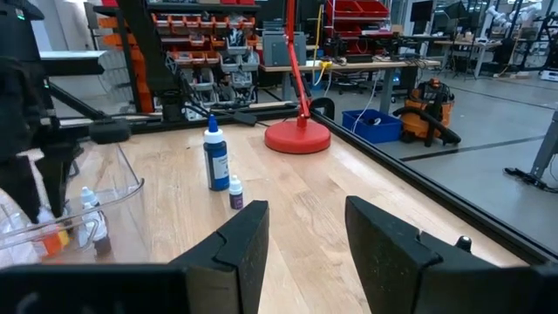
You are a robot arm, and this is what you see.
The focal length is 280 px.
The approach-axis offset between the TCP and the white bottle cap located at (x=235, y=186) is 10.5 in.
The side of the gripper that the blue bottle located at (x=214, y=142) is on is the left.
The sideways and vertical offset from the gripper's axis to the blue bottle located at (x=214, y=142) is 4.4 in left and 2.8 in down.
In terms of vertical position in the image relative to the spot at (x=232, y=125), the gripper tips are further down.
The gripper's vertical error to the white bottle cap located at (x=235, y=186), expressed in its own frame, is 4.9 in down.
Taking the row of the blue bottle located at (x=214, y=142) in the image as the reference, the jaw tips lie below it.
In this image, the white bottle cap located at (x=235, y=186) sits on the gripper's left.
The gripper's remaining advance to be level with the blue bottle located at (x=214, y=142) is 12.1 in.
